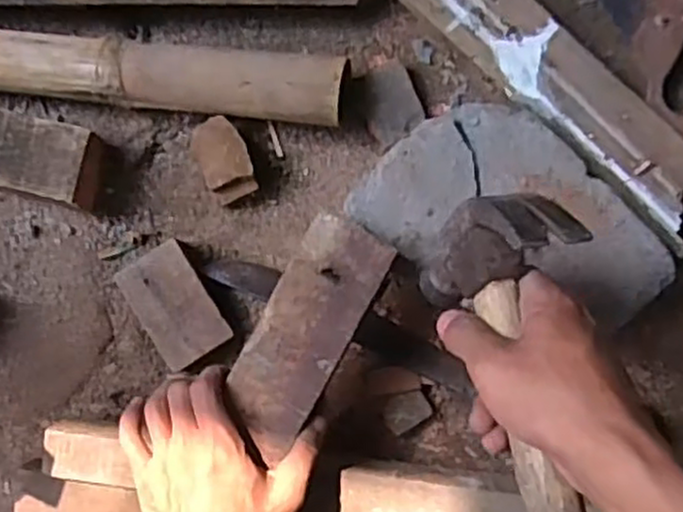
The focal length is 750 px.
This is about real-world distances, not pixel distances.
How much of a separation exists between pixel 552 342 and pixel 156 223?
389mm

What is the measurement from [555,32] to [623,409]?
1.066ft

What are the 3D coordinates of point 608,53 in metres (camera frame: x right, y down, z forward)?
(0.195, -0.146, 0.609)

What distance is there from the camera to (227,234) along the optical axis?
25.18 inches

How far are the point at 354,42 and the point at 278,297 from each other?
23.4 cm

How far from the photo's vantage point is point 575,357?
1.171 feet

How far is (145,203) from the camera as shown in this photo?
64.9 centimetres

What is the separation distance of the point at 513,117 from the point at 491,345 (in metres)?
0.220

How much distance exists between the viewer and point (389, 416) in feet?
1.926

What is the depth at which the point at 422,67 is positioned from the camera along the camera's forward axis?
2.034ft

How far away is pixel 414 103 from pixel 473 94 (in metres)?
0.046

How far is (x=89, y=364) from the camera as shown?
62.5 centimetres

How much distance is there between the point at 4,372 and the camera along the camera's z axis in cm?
62.4

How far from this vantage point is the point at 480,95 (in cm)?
60.7

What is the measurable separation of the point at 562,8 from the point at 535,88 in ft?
0.287

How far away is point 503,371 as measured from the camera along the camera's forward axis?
363 mm

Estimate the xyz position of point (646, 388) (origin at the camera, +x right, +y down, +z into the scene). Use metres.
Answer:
(0.226, 0.103, 0.583)

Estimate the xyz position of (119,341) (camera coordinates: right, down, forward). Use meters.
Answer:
(-0.194, 0.075, 0.630)
